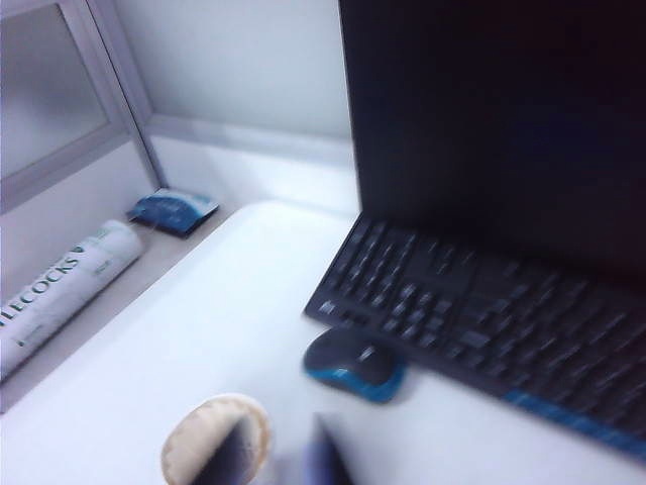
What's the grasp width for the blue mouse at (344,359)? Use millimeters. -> 50 mm
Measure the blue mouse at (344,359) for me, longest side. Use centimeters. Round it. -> 9 cm
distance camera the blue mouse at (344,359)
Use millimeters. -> 409 mm
